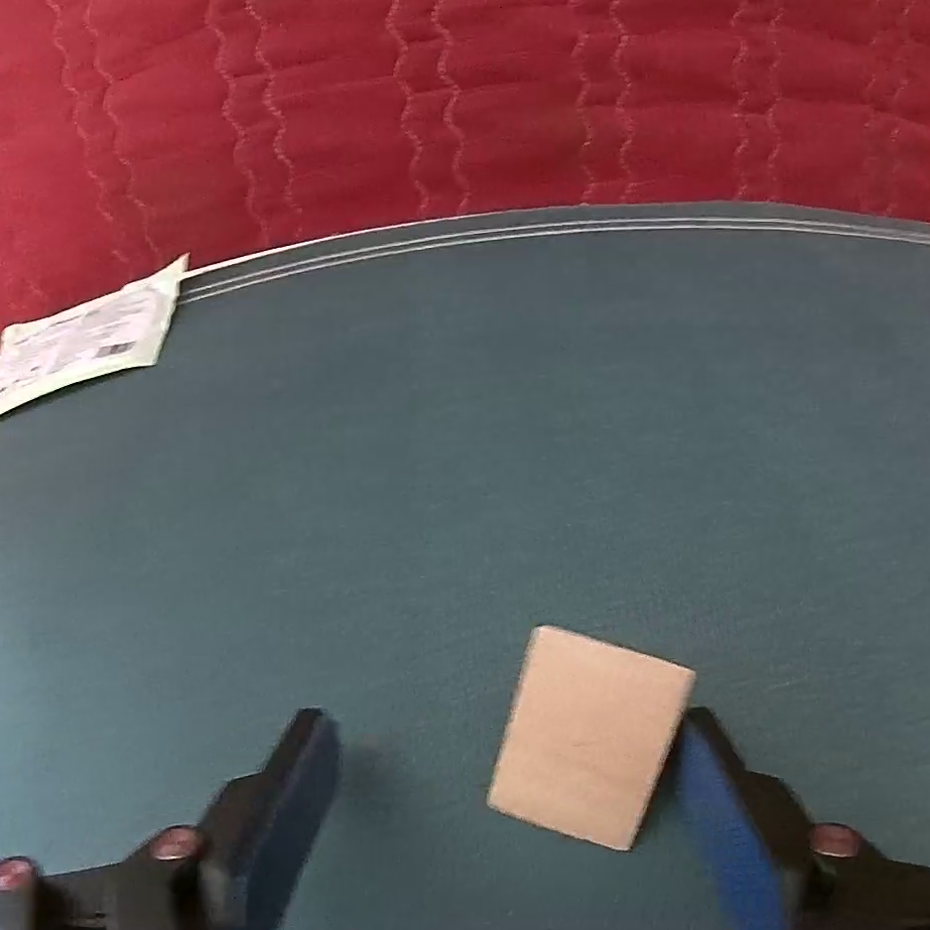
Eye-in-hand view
The pale wooden block at (598, 712) is roughly 1 in across.
